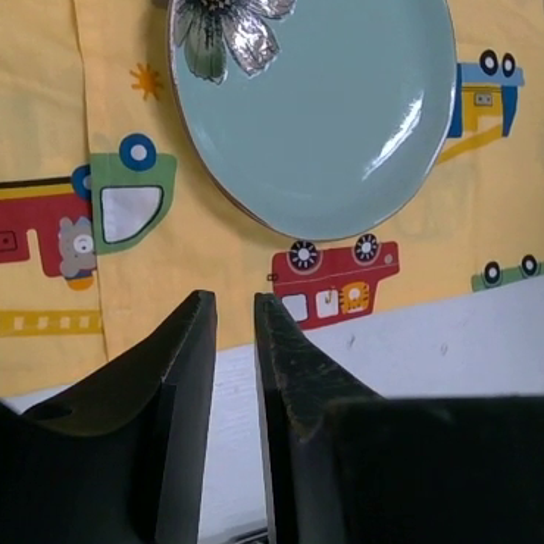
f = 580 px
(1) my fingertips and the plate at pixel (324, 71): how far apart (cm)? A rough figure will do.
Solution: 22 cm
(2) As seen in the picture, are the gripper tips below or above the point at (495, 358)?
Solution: above
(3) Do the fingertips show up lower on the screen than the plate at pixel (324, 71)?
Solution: yes
